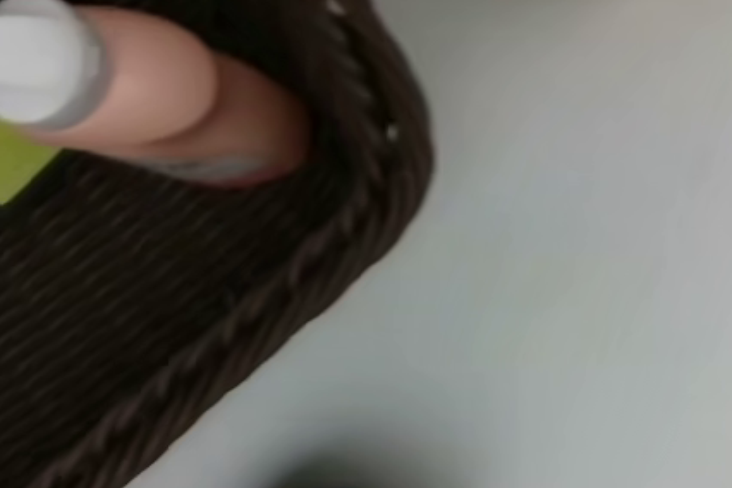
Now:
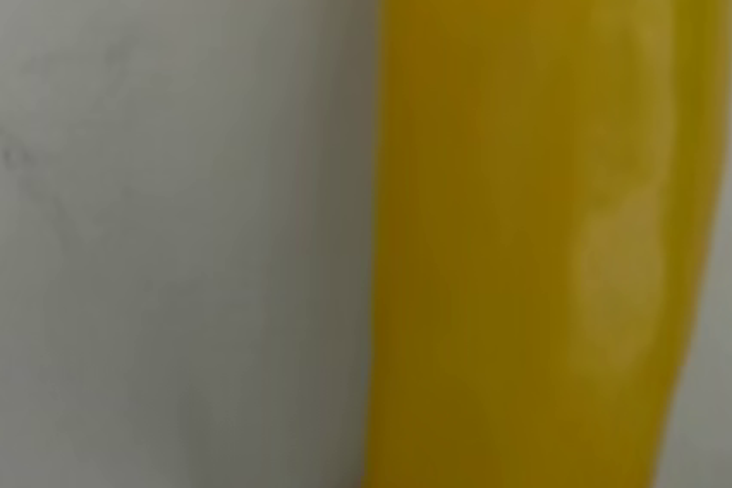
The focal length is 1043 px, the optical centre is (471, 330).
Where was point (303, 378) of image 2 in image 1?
out of view
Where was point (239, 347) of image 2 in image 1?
out of view
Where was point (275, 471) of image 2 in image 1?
out of view
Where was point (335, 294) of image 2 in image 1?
out of view
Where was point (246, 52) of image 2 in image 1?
out of view
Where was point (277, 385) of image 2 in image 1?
out of view
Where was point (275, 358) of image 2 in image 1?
out of view
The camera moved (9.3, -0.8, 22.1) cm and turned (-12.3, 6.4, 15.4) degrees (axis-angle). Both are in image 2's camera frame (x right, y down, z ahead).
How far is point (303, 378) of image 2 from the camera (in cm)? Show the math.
In image 1: out of view, so can't triangulate
Depth ≈ 12.7 cm
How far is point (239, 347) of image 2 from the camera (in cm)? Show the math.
In image 1: out of view, so can't triangulate
Depth ≈ 12.6 cm
